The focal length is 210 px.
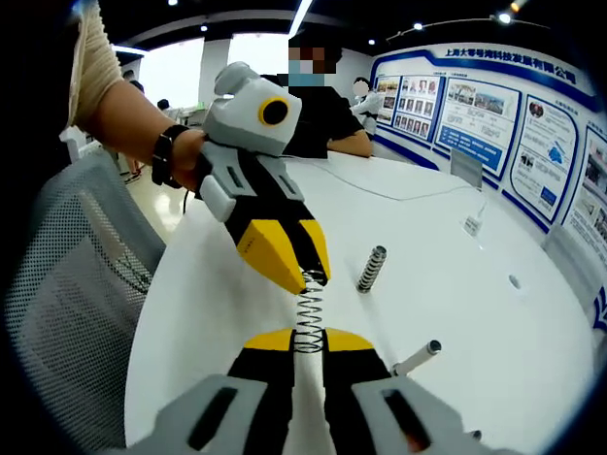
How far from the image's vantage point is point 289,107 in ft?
0.485

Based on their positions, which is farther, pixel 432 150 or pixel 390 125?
pixel 390 125

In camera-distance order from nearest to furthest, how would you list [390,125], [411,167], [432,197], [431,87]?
[432,197]
[411,167]
[431,87]
[390,125]

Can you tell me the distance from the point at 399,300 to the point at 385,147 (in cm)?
390.9

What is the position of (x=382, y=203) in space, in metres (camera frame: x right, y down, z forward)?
(0.165, -0.052, 0.407)

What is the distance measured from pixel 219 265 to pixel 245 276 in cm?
3.4

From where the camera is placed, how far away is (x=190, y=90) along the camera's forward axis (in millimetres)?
3098

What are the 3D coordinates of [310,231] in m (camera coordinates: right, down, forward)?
(0.005, 0.003, 0.140)

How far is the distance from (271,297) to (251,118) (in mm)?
163

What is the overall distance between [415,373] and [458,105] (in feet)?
9.395

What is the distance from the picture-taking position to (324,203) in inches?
14.73

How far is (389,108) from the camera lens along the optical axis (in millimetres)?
3118

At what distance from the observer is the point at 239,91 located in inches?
5.03

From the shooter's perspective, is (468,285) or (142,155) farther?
(468,285)

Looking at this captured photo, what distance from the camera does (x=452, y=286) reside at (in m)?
0.223

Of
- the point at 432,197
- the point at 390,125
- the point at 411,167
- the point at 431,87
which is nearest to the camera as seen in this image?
the point at 432,197

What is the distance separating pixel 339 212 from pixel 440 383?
29.7cm

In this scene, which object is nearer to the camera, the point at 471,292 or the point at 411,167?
the point at 471,292

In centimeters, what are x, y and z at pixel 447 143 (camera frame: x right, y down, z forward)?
(183.1, -110.5, 199.5)

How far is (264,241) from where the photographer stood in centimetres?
10.9

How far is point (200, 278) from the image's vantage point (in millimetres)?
198

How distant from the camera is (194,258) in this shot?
220 millimetres

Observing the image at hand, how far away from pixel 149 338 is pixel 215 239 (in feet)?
0.511
